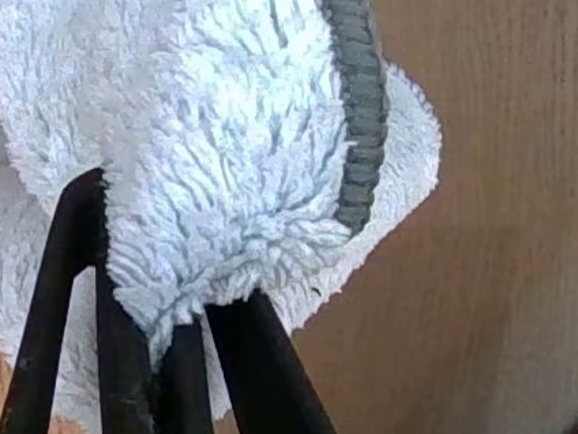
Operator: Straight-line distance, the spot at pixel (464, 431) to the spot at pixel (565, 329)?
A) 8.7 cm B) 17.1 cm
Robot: A
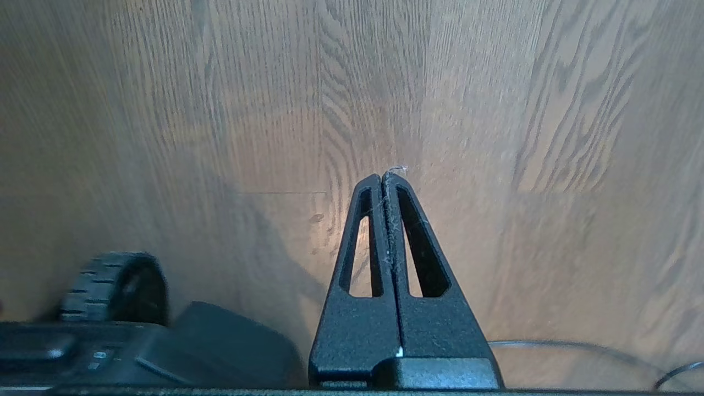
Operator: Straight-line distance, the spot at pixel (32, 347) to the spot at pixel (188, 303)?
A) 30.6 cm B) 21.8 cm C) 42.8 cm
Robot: B
